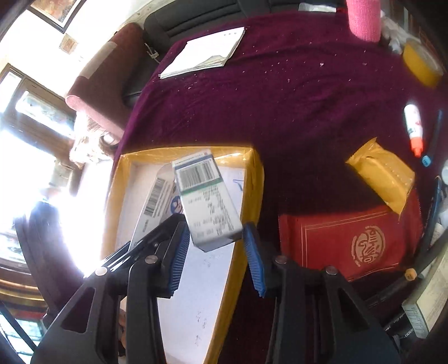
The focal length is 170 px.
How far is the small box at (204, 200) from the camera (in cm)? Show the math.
True size ≈ 3.4 cm
Edge pixels: (183, 208), (228, 192)
Size in the image = sqrt((228 - 183)^2 + (208 - 192)^2) = 48 px
Depth = focal length * true size / size in the image = 170 * 3.4 / 48 = 12.0 cm
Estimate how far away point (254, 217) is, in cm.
14.6
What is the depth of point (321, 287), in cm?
5.9
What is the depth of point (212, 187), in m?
0.13
